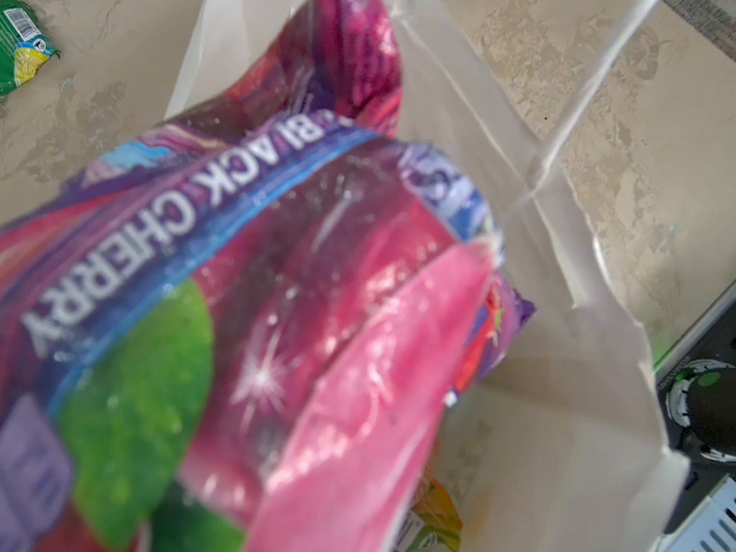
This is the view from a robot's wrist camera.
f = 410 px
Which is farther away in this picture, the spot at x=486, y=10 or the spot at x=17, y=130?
the spot at x=486, y=10
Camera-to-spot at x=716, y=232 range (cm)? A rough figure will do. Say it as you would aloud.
forty-three centimetres
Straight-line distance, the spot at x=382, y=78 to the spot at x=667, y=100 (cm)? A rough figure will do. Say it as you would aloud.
forty-seven centimetres
